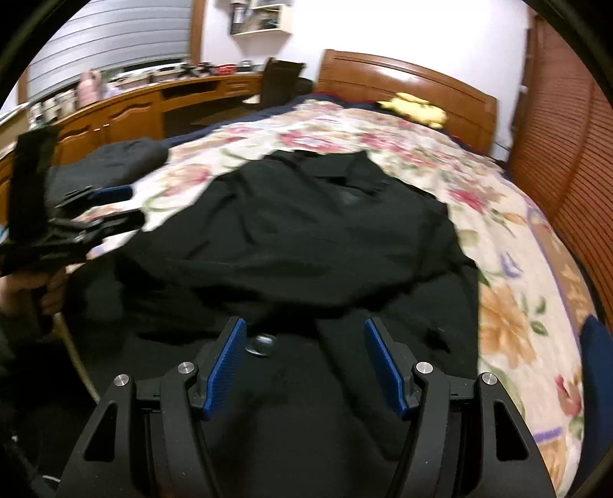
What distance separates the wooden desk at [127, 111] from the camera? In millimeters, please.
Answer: 740 millimeters.
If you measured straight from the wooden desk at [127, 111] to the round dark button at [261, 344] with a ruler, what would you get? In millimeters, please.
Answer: 1203 millimeters.
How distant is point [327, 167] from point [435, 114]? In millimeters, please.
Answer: 1280 millimeters.
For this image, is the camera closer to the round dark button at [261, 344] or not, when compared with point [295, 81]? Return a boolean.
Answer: True
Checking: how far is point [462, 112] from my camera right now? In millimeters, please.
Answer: 1183 millimeters.
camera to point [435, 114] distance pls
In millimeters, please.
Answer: 1218 millimeters.
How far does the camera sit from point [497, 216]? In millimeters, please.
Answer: 531 millimeters.
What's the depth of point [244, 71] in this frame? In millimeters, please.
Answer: 1586 millimeters.
